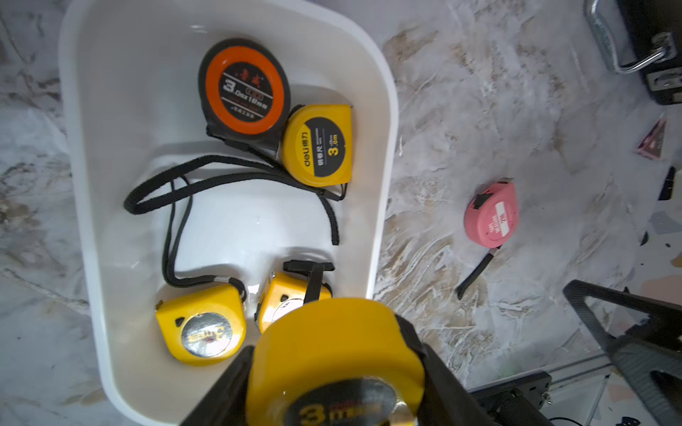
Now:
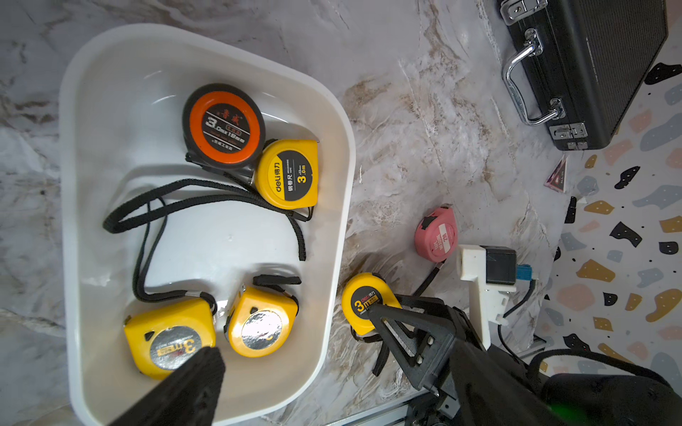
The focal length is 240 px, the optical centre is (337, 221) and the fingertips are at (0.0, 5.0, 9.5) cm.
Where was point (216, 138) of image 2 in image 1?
[236, 105]
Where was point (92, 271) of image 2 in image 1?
[119, 254]
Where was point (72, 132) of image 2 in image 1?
[76, 101]
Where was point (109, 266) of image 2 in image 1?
[136, 249]
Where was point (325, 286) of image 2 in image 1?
[362, 273]
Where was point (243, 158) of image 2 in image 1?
[266, 127]
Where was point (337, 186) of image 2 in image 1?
[375, 159]
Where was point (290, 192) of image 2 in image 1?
[320, 166]
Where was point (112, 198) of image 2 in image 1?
[133, 178]
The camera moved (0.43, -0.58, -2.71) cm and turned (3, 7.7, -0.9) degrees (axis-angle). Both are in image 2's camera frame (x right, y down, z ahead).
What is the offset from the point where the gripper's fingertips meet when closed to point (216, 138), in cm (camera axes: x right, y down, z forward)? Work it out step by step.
Same point in image 1: (236, 105)
Lens distortion: small
Without the rotation = (236, 105) rotated by (-3, -7.7, 0.9) degrees = (201, 111)
Parallax in y = 111 − 138 = -27 px
Pixels from centre = 111 − 221 = -110 px
Depth = (focal length × move down − pixels from centre × move ahead) ÷ parallax = (240 × (-0.58) − (-110) × (-2.71)) ÷ (-27) = (-139.2 − 298.1) ÷ (-27) = -437.3 ÷ (-27) = 16.2 cm
Right of the camera ≈ -8.1 cm
Down from the camera ≈ -5.3 cm
Offset = (right, down, depth) − fingertips = (-8.1, -5.3, 16.2) − (0.0, 5.0, 9.5) = (-8.1, -10.3, 6.7) cm
Between the fingers? no
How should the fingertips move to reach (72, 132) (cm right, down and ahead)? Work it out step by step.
Same point in image 1: (76, 101)
Lens distortion: small
Without the rotation = (76, 101) rotated by (-3, -7.7, 0.9) degrees = (5, 92)
Parallax in x = 5 − 72 = -67 px
Pixels from centre = 5 − 337 = -332 px
Depth = (focal length × move right − pixels from centre × move ahead) ÷ parallax = (240 × 0.43 − (-332) × (-2.71)) ÷ (-67) = (103.2 − 899.72) ÷ (-67) = -796.52 ÷ (-67) = 11.9 cm
Right of the camera ≈ -13.1 cm
Down from the camera ≈ -4.2 cm
Offset = (right, down, depth) − fingertips = (-13.1, -4.2, 11.9) − (0.0, 5.0, 9.5) = (-13.1, -9.2, 2.4) cm
Between the fingers? no
